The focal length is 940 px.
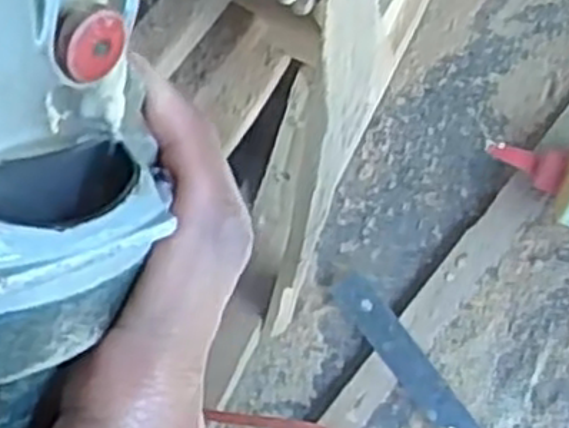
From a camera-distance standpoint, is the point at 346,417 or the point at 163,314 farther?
the point at 346,417

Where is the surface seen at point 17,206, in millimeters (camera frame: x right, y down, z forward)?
(-49, -1, 179)

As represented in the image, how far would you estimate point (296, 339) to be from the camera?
2.361 feet

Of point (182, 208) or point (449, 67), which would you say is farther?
point (449, 67)

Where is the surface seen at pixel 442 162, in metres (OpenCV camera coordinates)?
(0.120, -0.039, 0.708)

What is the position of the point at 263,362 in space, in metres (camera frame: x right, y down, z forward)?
(-0.016, 0.115, 0.724)

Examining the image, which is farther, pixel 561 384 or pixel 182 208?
pixel 561 384

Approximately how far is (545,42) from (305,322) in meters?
0.279

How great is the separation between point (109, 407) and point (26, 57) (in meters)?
0.070

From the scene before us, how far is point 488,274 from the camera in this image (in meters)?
0.697

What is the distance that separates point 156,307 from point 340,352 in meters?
0.525

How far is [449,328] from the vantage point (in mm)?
700

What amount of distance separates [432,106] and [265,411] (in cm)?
26.6

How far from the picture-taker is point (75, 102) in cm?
18.5

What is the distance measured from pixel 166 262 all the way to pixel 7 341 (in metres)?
0.037

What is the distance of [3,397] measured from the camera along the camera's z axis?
195 millimetres

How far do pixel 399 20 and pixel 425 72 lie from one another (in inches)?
2.54

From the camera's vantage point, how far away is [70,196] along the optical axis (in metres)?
0.191

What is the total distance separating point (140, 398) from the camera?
0.638 feet

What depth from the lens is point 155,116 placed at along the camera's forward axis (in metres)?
0.207

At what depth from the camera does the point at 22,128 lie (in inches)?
6.89
